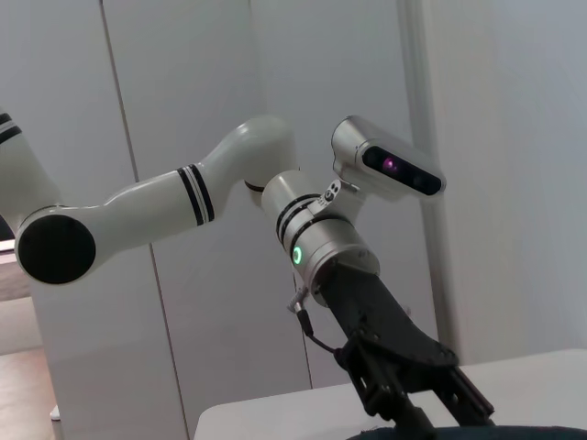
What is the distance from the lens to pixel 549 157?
830 mm

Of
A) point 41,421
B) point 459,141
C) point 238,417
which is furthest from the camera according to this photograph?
point 41,421

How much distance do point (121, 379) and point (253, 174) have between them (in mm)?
977

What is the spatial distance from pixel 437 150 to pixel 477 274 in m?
0.262

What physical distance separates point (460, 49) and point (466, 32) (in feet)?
0.105

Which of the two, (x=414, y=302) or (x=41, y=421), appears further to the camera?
(x=41, y=421)

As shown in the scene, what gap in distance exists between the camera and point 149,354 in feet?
4.468

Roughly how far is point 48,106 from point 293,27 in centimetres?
55.5

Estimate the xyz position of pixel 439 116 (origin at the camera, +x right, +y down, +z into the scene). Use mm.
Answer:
(278, -208, 1108)

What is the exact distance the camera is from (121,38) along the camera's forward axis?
1.170 metres

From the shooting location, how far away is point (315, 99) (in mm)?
1176

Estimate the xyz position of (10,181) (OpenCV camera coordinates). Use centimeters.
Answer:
(-25.4, -3.5, 49.2)

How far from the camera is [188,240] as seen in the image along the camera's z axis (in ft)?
4.211

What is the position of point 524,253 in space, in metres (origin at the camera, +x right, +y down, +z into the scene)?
(0.380, 0.054, 0.947)

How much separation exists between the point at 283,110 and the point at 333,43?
170mm

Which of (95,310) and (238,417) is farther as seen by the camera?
(95,310)

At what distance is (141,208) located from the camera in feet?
1.761

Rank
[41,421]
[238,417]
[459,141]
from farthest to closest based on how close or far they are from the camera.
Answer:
1. [41,421]
2. [459,141]
3. [238,417]

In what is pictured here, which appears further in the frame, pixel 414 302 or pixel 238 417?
pixel 414 302

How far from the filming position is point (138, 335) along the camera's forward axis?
135.1 cm

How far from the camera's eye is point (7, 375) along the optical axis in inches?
108.90

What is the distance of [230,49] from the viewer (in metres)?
1.165

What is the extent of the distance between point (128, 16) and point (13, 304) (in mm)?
2740
